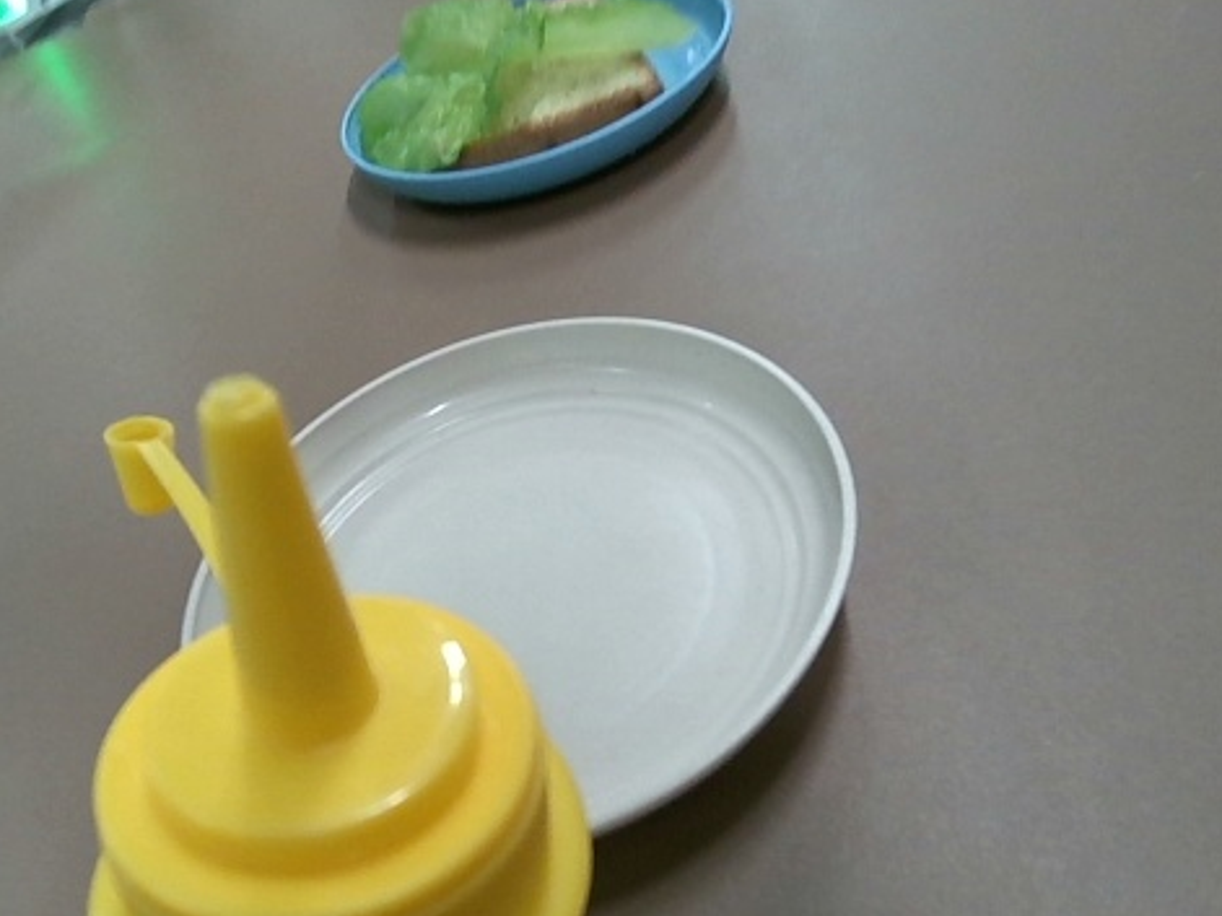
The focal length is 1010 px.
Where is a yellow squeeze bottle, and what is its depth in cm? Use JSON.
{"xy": [343, 875], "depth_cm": 7.9}
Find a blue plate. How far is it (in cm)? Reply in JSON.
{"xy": [688, 63], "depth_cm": 46.6}
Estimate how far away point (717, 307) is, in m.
0.372
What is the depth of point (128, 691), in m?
0.337
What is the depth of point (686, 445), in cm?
31.7
